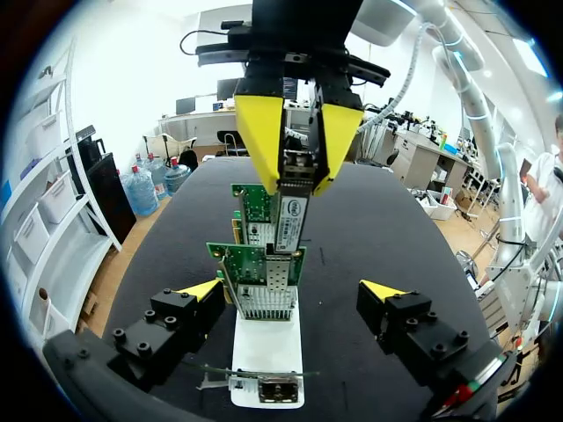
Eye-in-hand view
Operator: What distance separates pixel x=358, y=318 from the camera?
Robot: Approximately 21.5 centimeters.
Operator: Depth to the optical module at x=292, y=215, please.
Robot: Approximately 9.6 centimeters.
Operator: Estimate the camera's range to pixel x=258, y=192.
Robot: Approximately 17.6 centimeters.
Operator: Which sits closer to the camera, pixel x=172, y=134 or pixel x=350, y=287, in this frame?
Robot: Pixel x=350, y=287.
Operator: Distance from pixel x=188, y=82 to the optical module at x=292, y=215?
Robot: Approximately 337.5 centimeters.
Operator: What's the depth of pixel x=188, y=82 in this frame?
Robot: Approximately 209.0 centimeters.
